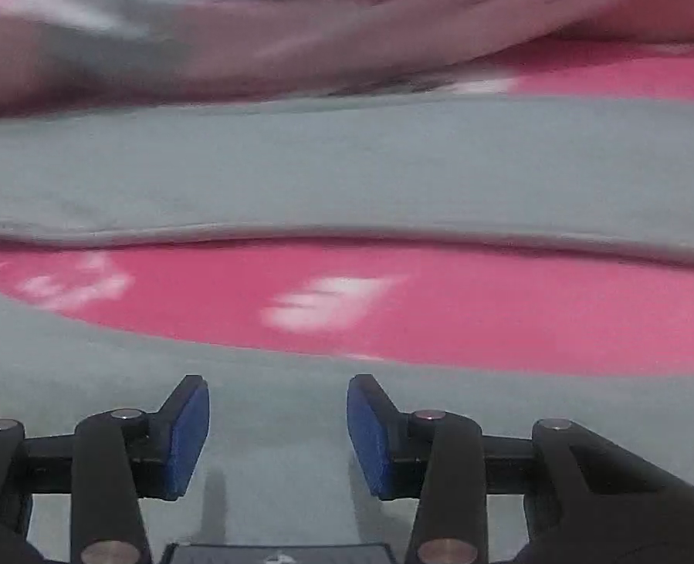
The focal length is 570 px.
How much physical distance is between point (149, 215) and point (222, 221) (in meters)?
0.049

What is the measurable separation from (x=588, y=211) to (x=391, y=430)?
0.235 m

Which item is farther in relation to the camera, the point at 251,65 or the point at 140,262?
the point at 251,65

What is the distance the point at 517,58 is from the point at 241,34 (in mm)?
253

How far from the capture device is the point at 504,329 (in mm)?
238

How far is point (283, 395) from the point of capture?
8.17 inches

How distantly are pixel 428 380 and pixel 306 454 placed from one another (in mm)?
51

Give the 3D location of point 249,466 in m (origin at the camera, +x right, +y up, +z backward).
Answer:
(-0.031, -0.062, -0.186)

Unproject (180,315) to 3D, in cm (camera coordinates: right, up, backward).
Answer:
(-7.7, -1.6, -26.3)

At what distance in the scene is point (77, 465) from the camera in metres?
0.078

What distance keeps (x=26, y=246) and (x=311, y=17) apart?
0.285 meters

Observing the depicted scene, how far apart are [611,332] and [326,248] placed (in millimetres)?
146

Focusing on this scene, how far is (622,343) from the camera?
0.733ft

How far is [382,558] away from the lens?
0.063 m

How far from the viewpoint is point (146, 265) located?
0.987 ft

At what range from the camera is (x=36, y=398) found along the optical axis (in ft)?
0.690

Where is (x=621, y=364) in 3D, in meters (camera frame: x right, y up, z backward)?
(0.111, -0.034, -0.214)

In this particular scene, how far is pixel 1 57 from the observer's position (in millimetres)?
475

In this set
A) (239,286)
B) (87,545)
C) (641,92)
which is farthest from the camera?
(641,92)

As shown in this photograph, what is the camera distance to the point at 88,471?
7.6 centimetres

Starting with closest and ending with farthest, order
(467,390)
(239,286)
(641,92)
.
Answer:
(467,390), (239,286), (641,92)

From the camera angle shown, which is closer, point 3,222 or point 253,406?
point 253,406

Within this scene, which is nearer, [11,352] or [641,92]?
[11,352]
